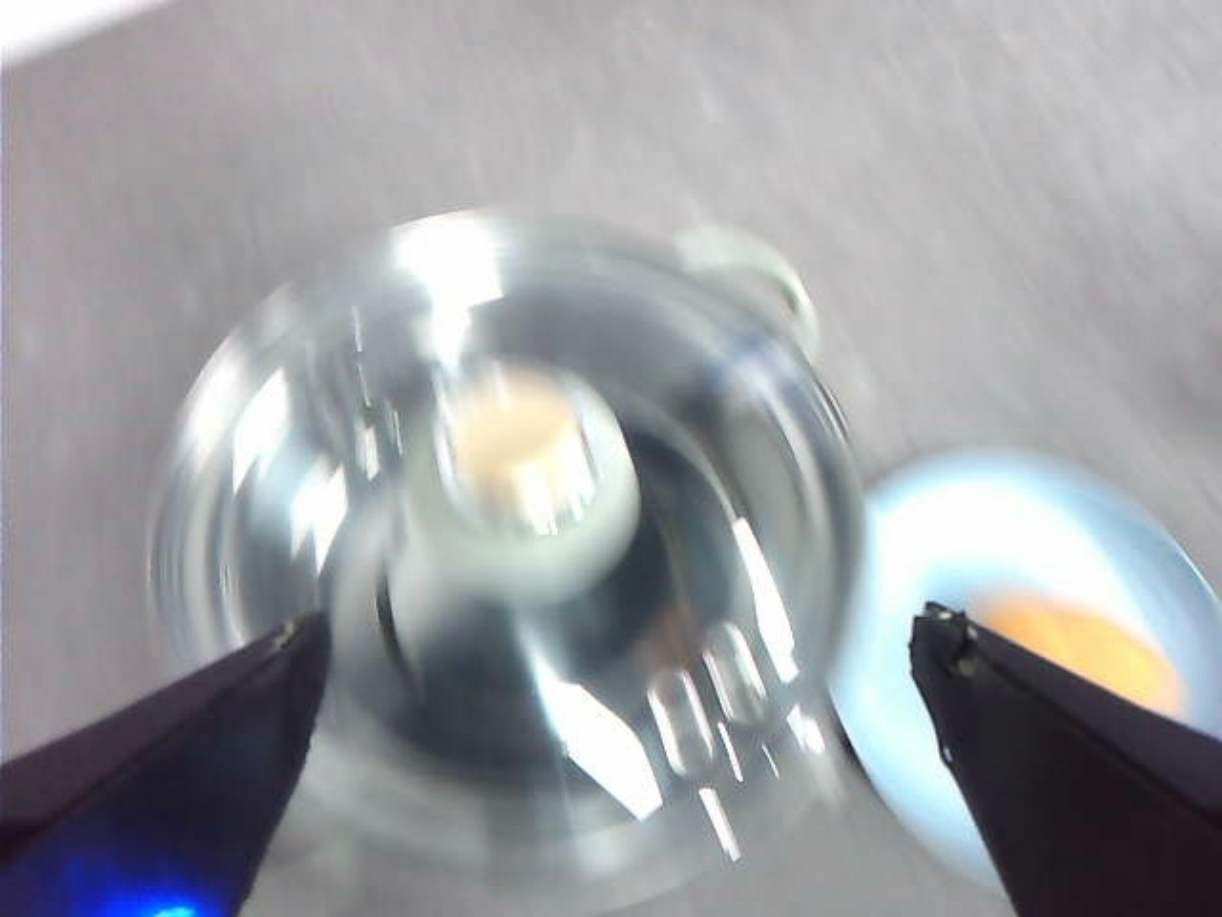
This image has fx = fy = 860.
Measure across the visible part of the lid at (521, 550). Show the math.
Real size: about 23.5 cm
Opposite edges: (159, 507), (845, 590)
Apparent size = sqrt((845 - 159)^2 + (590 - 507)^2) = 691 px
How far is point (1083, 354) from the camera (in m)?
0.50
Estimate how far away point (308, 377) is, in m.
0.32
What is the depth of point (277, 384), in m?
0.31
